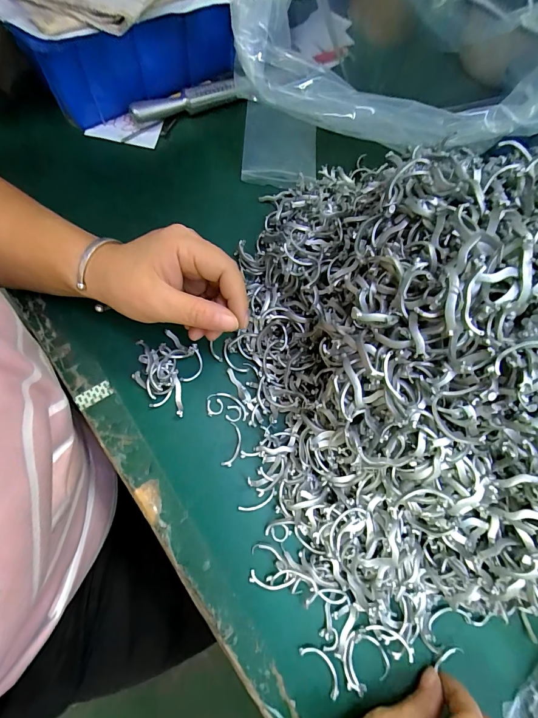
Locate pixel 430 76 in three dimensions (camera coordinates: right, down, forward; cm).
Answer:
(23.7, -41.6, 49.8)

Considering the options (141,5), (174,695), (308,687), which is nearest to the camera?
(308,687)

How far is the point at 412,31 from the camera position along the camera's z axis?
1.326 ft

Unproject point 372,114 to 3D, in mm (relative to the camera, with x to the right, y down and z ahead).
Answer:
(75, -177, 246)

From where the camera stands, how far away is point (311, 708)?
0.739ft

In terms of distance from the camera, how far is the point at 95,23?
0.284m

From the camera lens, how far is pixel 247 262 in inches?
12.82

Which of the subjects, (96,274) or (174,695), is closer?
(96,274)

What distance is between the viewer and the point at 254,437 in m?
0.275

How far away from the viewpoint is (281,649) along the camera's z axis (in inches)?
9.17

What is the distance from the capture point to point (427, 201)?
0.660 ft

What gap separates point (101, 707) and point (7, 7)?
4.066ft

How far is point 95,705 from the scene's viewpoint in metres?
0.794

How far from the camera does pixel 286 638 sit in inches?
9.26

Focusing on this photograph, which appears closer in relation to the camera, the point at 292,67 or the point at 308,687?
the point at 308,687

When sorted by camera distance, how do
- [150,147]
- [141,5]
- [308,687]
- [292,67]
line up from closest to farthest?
[308,687]
[292,67]
[141,5]
[150,147]

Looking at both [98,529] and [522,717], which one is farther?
[98,529]

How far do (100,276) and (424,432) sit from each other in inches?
8.96

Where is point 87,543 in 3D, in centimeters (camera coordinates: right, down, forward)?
(-16.6, 16.9, 30.9)

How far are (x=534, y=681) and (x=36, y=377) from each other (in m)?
0.404

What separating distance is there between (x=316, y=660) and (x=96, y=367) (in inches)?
10.64

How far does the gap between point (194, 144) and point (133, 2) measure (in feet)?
0.392

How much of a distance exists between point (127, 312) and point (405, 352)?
0.598 ft
